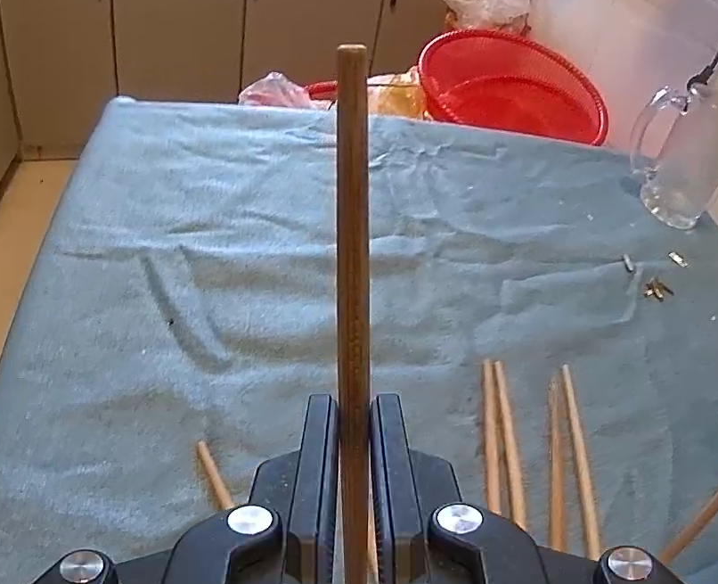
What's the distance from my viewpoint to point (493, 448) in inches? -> 12.5 inches
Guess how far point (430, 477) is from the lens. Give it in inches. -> 3.7 inches
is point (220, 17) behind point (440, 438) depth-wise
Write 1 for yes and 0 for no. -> 1
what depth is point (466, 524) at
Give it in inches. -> 2.9 inches
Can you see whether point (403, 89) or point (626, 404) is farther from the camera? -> point (403, 89)
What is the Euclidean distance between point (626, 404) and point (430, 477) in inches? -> 13.1 inches
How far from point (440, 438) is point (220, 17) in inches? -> 53.1 inches
